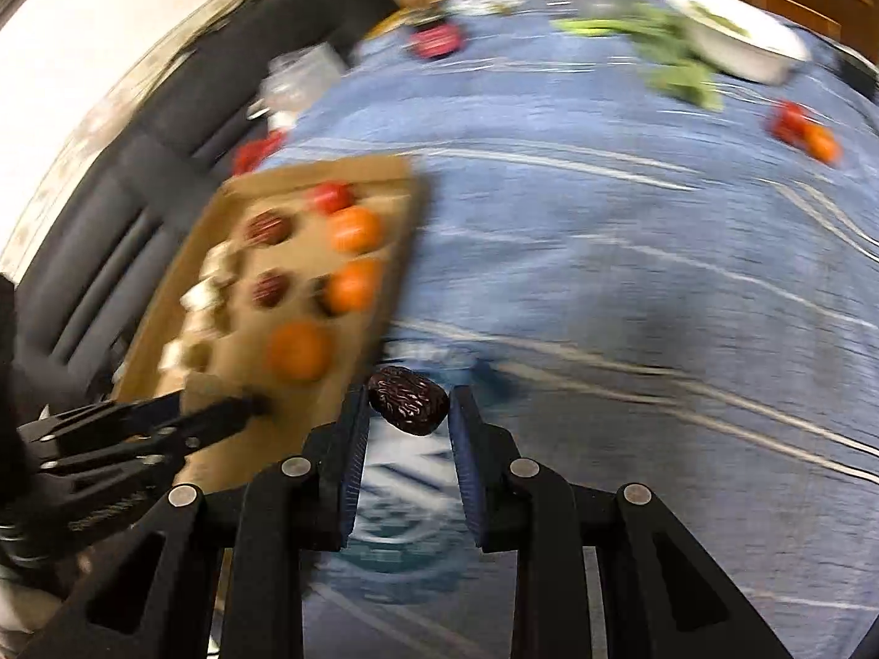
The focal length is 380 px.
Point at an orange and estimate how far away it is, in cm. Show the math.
Pixel: (298, 350)
Opposite edges: (296, 381), (302, 320)
Size in the image = √((302 - 296)² + (381 - 320)²) = 61 px
Real size ≈ 3.6 cm
Distance = focal length · real size / size in the image = 380 · 3.6 / 61 = 22.4 cm
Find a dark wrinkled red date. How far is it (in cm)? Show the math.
Pixel: (404, 398)
Opposite edges: (371, 375), (440, 422)
Size in the image = √((440 - 371)² + (422 - 375)²) = 83 px
Real size ≈ 2.7 cm
Distance = focal length · real size / size in the image = 380 · 2.7 / 83 = 12.4 cm
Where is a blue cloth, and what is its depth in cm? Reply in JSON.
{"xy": [658, 292], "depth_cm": 16.9}
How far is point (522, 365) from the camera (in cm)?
18.3
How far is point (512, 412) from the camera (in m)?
0.174
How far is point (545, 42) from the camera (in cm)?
32.2
